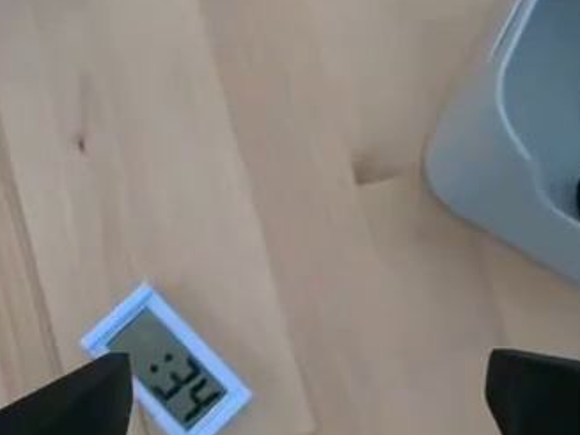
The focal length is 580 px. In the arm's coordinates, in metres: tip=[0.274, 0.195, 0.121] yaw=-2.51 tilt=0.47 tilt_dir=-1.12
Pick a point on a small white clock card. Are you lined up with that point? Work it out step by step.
Small white clock card: at (171, 391)
Spot straight below the gripper: (260, 356)
Gap right in the image ≈ -0.036 m
Gap up in the image ≈ -0.014 m
Image right, in the arm's axes = (cos(yaw), sin(yaw)) = (cos(-2.51), sin(-2.51)) = (-0.807, -0.590)
Image up, in the arm's axes = (-sin(yaw), cos(yaw)) = (0.590, -0.807)
Move = gap right * image right + gap up * image up = -0.036 * (-0.807, -0.590) + (-0.014) * (0.590, -0.807) = (0.021, 0.033) m
Goal = tip + move = (0.274, 0.195) + (0.021, 0.033) = (0.295, 0.228) m
Distance to move = sqrt(0.021^2 + 0.033^2) = 0.039 m
Lined up (within 0.02 m)? 0.039 >= 0.02, so no
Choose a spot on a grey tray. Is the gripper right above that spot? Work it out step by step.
Grey tray: at (518, 173)
Spot straight below the gripper: (260, 356)
Gap right in the image ≈ 0.081 m
Gap up in the image ≈ 0.062 m
Image right, in the arm's axes = (cos(yaw), sin(yaw)) = (cos(-2.51), sin(-2.51)) = (-0.807, -0.590)
Image up, in the arm's axes = (-sin(yaw), cos(yaw)) = (0.590, -0.807)
Move = gap right * image right + gap up * image up = 0.081 * (-0.807, -0.590) + 0.062 * (0.590, -0.807) = (-0.029, -0.098) m
Goal = tip + move = (0.274, 0.195) + (-0.029, -0.098) = (0.245, 0.097) m
Distance to move = sqrt((-0.029)^2 + (-0.098)^2) = 0.102 m
Lined up (within 0.02 m)? 0.102 >= 0.02, so no
